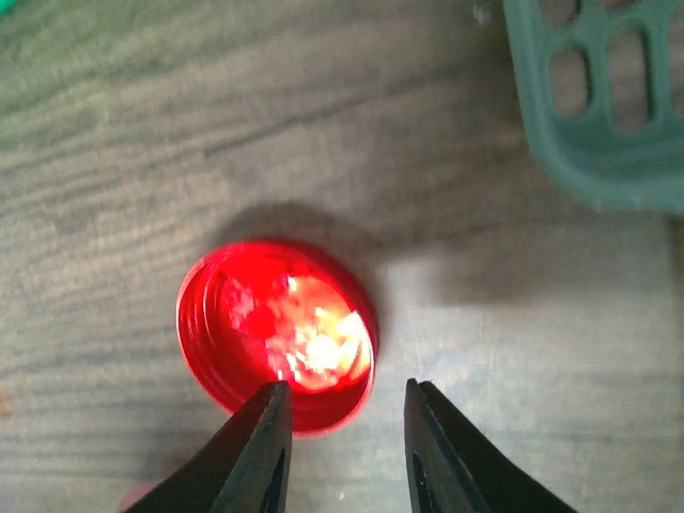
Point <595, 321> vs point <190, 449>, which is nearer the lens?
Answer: It's point <595, 321>.
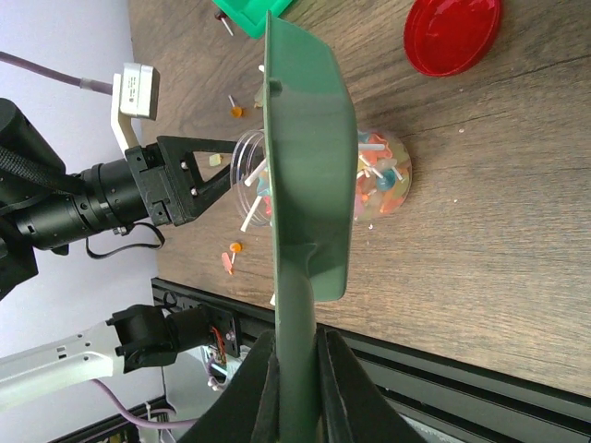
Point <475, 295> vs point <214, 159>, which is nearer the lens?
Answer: It's point <475, 295>.
